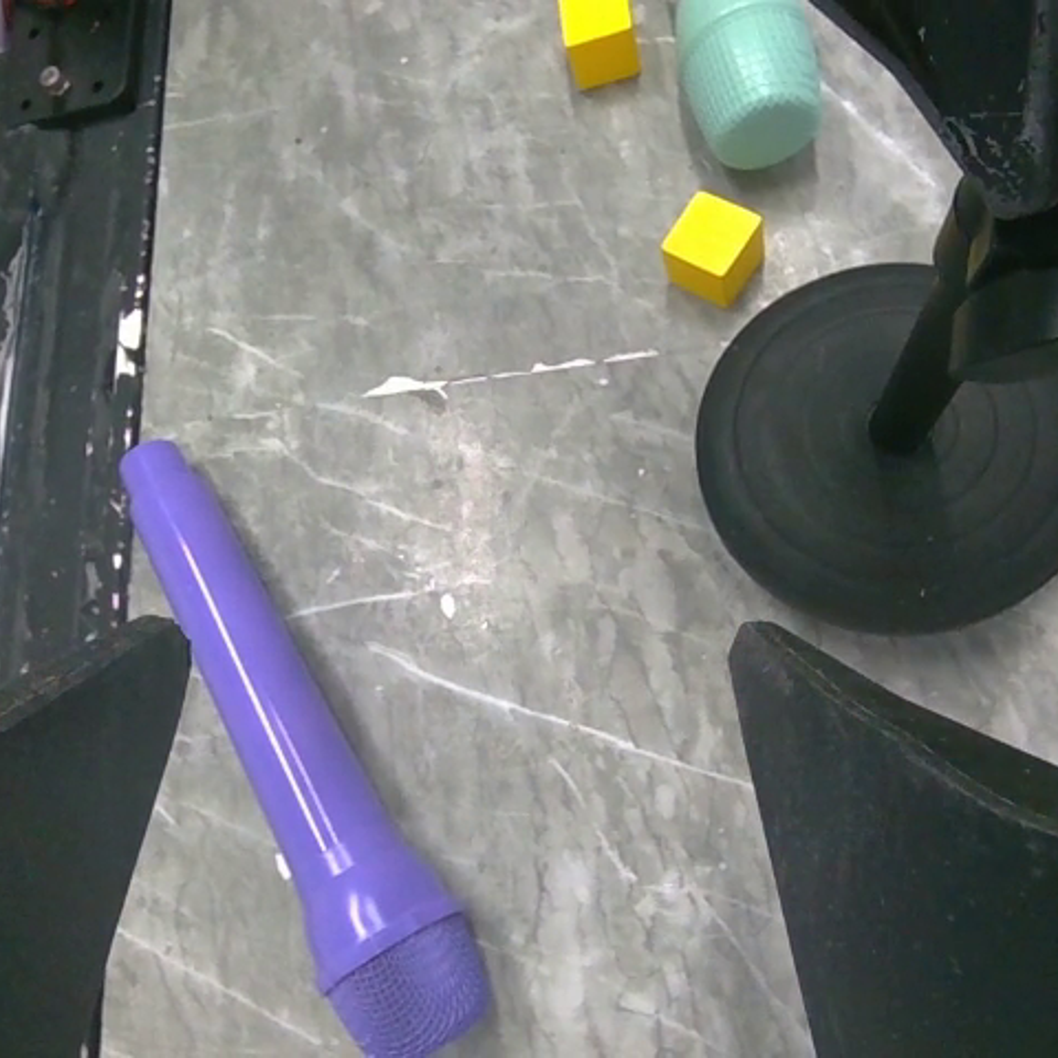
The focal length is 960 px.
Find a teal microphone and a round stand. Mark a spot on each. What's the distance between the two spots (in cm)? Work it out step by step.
Teal microphone: at (719, 76), depth: about 31.4 cm
Round stand: at (900, 541), depth: about 28.2 cm
Offset in the image plane: about 15.9 cm
Depth offset = 31.4 - 28.2 = 3.2 cm
Distance = sqrt(offset in the image plane^2 + depth offset^2) = sqrt(15.9^2 + 3.2^2) = 16.2 cm
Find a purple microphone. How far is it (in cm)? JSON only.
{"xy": [402, 975], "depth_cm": 27.1}
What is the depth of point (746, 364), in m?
0.311
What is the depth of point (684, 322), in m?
0.339
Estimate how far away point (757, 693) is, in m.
0.138
